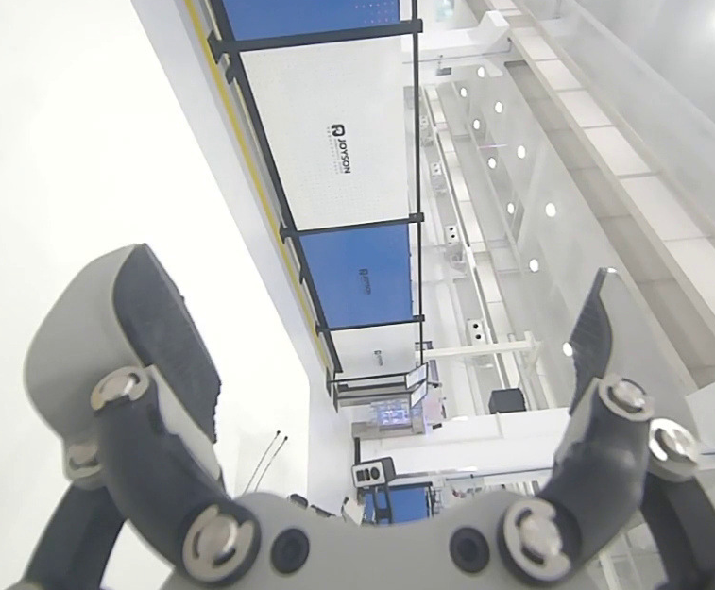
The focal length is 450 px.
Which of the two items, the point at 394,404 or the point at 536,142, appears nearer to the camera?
the point at 394,404

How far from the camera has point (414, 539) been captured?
0.06 m

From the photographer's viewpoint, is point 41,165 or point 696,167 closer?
point 41,165

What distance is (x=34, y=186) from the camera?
0.27 meters

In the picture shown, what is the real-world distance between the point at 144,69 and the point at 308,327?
3.28 metres

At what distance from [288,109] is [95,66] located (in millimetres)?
2128

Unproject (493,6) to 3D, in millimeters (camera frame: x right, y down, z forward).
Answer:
(1770, -3759, 5112)

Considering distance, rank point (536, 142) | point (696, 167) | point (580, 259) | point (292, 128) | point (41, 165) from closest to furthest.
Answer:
point (41, 165) < point (292, 128) < point (696, 167) < point (580, 259) < point (536, 142)

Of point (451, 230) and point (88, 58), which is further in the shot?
point (451, 230)

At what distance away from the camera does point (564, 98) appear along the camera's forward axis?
425.9 centimetres

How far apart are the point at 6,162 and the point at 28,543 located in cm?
21.8

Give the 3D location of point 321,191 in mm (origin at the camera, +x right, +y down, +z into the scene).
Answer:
(-227, -664, 2686)

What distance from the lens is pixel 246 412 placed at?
2.091 feet

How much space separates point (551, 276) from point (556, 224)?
0.62 m

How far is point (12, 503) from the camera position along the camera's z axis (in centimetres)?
25.2

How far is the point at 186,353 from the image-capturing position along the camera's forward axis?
10.9 cm

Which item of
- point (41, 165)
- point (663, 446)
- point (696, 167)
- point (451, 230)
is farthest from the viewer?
point (451, 230)

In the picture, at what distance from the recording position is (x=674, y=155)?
11.296 ft

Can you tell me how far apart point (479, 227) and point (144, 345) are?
245.76 inches

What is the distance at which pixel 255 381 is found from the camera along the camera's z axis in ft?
2.23

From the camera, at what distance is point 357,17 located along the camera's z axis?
6.540 ft

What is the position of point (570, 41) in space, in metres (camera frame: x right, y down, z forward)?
(2.416, -2.872, 4.442)

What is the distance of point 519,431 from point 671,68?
3.41 metres
